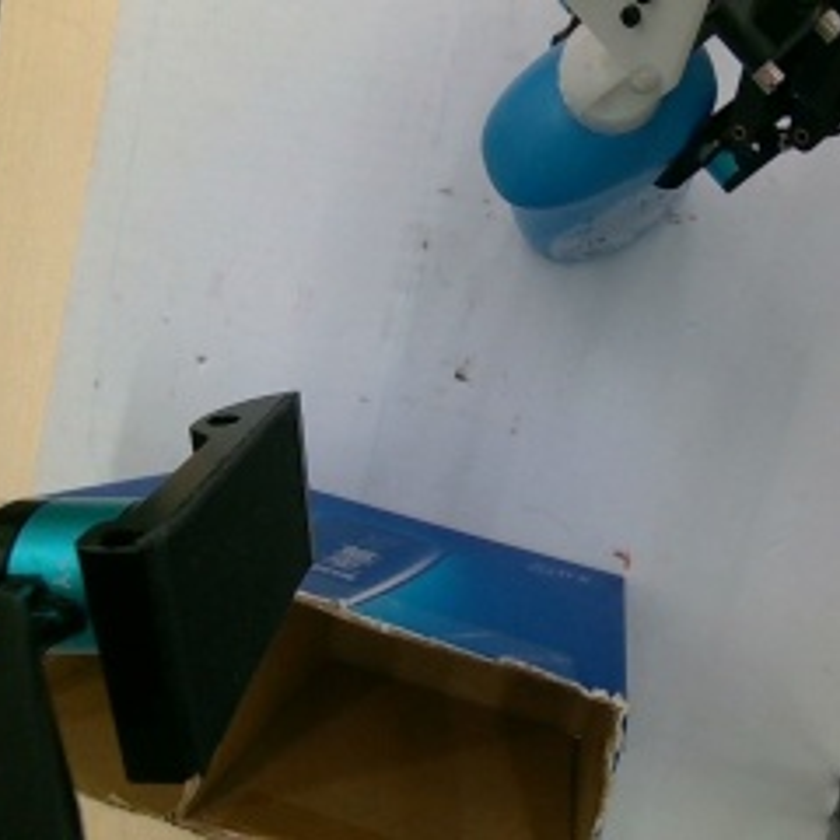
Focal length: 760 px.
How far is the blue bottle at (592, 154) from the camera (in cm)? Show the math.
True size ~ 6.8 cm
Endpoints: (484, 152), (673, 156)
Apparent size = sqrt((673 - 484)**2 + (156 - 152)**2) = 189 px
Distance = focal length * true size / apparent size = 760 * 6.8 / 189 = 27.3 cm
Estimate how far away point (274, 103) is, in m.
0.432
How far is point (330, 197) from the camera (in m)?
0.432
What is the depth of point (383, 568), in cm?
33.1
